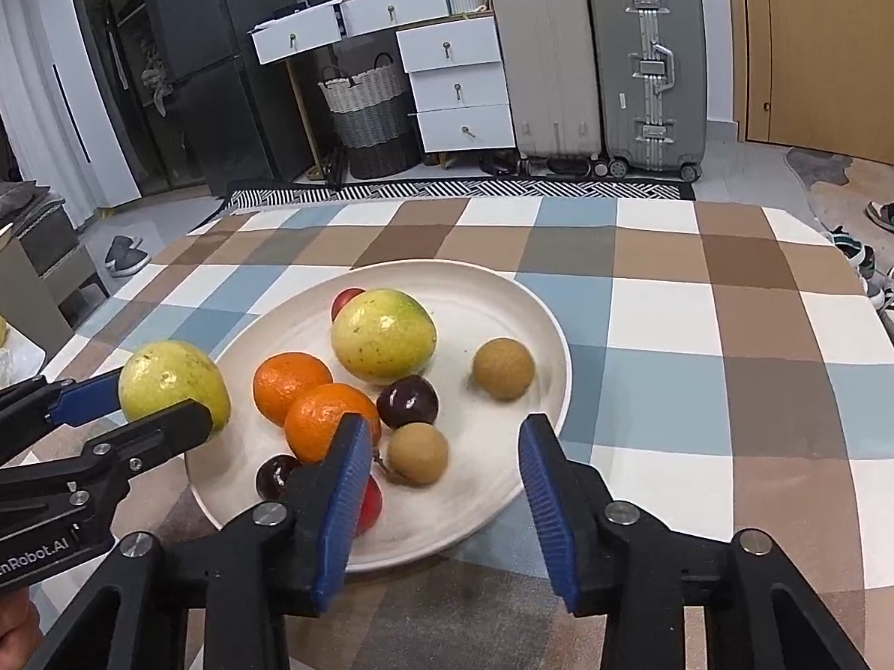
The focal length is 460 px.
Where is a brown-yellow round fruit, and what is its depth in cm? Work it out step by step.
Pixel: (503, 366)
Endpoints: (480, 348), (527, 387)
Span in the image = √((527 − 480)² + (387 − 348)²) = 61 px
Actual span ≈ 3.1 cm
Depth = focal length × actual span / span in the image = 460 × 3.1 / 61 = 23.4 cm
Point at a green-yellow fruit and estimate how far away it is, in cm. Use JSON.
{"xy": [166, 372], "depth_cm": 16.6}
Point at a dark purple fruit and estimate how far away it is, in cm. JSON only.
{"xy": [412, 399], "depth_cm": 21.4}
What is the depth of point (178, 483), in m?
0.23
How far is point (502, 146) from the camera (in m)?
1.66
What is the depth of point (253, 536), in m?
0.07
